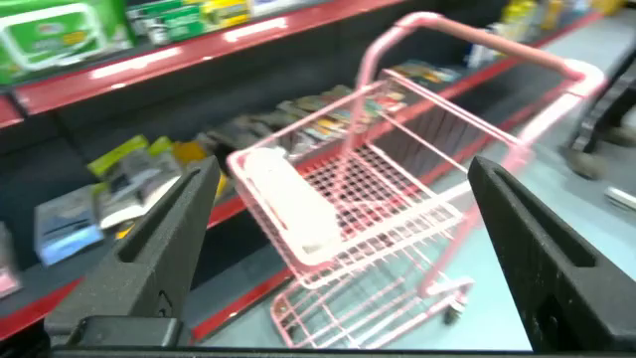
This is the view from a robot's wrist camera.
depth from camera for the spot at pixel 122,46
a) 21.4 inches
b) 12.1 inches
a)
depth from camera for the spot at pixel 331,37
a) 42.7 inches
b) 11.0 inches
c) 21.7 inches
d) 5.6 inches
a)
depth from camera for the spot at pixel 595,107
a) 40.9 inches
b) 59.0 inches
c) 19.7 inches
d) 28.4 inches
b)
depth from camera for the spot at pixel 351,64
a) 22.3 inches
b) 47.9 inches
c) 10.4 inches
b)
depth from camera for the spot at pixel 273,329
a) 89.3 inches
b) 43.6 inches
b)
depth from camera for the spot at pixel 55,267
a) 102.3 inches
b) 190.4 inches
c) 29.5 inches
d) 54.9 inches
c)
